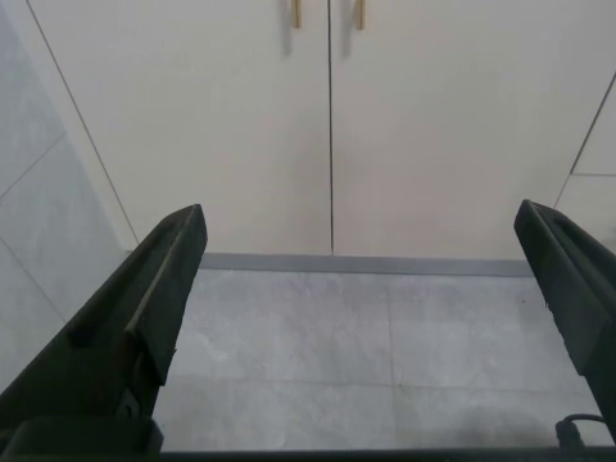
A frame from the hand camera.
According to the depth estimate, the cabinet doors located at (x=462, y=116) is 66.5 cm from the camera.
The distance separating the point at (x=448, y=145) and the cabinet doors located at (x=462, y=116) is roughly 5.7 cm.
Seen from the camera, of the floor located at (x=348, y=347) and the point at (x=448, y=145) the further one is the floor located at (x=348, y=347).
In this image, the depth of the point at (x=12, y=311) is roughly 62.9 cm.
